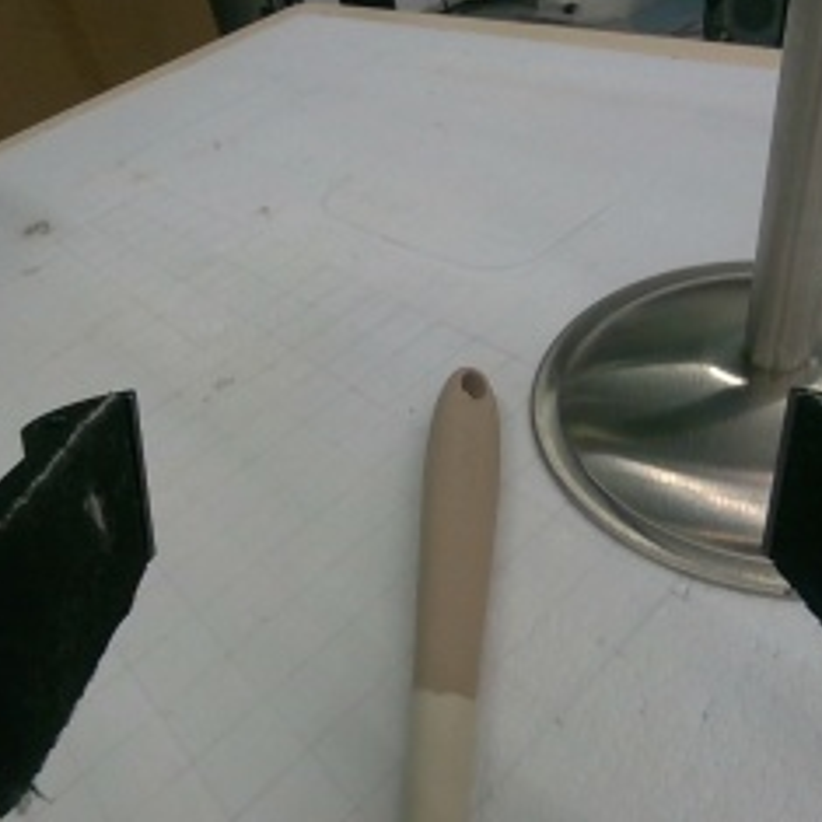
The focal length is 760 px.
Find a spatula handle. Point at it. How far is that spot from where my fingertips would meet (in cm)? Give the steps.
Where the fingertips would meet: pixel (437, 445), depth ≈ 11.2 cm
Spatula handle: pixel (452, 561), depth ≈ 20.6 cm
Ahead = object depth − fingertip depth = 20.6 − 11.2 = 9.4 cm
Right of the fingertips ≈ 1.2 cm
Down from the fingertips ≈ 3.7 cm
Total distance = √(ahead² + right² + down²) = √(9.4² + 1.2² + 3.7²) = 10.2 cm
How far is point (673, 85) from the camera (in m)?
0.42
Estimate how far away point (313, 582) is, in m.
0.23
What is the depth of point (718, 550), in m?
0.20
